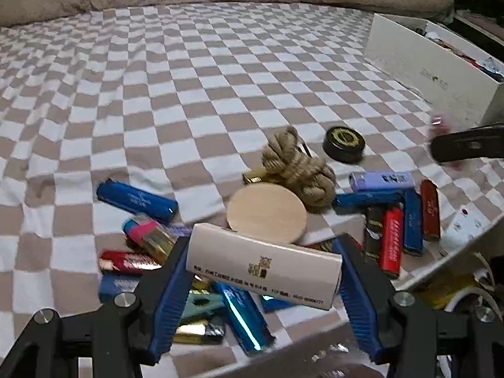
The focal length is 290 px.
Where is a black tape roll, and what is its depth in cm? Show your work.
Pixel: (344, 144)
Endpoints: (324, 138), (363, 151)
Span in the image = √((363 − 324)² + (151 − 138)²) = 41 px
Physical span ≈ 4.7 cm
Distance from the camera = focal length × physical span / span in the image = 290 × 4.7 / 41 = 33.2 cm
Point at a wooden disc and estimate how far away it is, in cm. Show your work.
Pixel: (268, 212)
Endpoints: (228, 203), (306, 220)
Span in the image = √((306 − 228)² + (220 − 203)²) = 80 px
Physical span ≈ 6.6 cm
Distance from the camera = focal length × physical span / span in the image = 290 × 6.6 / 80 = 23.9 cm
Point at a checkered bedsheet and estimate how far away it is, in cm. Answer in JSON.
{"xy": [168, 99], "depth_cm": 37.8}
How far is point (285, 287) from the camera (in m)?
0.09
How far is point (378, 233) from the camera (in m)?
0.24
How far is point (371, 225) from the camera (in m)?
0.25
